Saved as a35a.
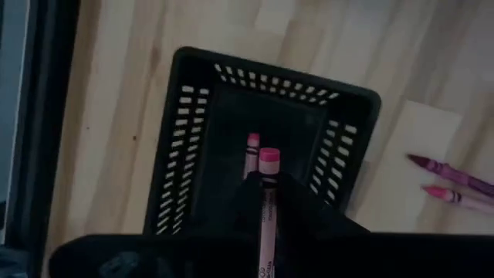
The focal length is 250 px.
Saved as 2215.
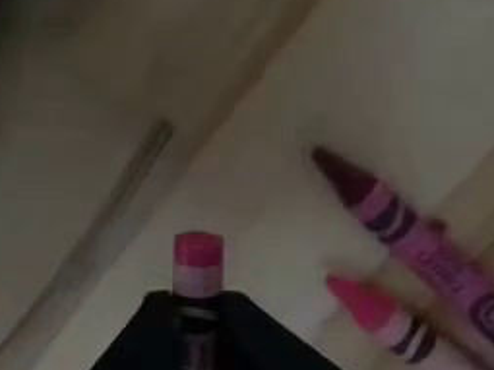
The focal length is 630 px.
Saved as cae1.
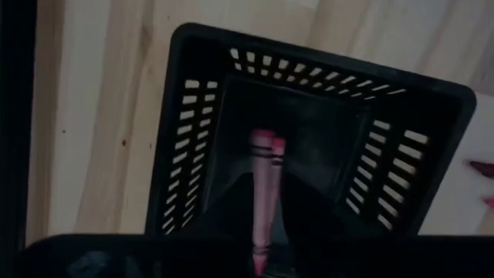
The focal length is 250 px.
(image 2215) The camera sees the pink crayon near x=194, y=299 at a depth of 9.7 centimeters.
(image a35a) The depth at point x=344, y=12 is 17.1 centimeters.
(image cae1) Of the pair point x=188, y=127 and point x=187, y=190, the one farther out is point x=187, y=190.
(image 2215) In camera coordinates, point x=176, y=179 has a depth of 12.8 centimeters.
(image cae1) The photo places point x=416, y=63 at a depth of 13.6 centimeters.
